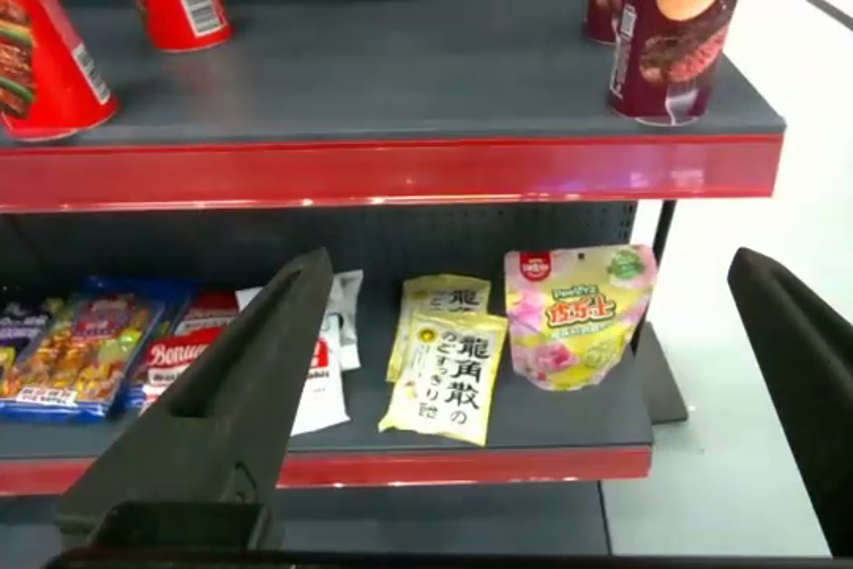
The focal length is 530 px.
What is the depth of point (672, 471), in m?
1.120
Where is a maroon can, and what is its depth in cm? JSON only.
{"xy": [665, 57], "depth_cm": 30.0}
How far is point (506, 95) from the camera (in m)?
0.365
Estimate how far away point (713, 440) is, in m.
1.170
